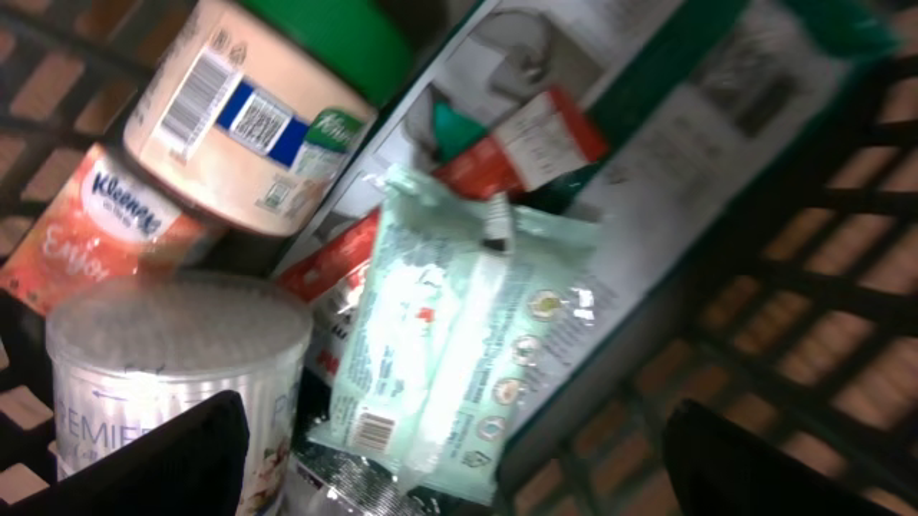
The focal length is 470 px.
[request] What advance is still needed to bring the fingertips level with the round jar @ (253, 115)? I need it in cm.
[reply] 7.4 cm
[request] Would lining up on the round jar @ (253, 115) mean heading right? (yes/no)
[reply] No
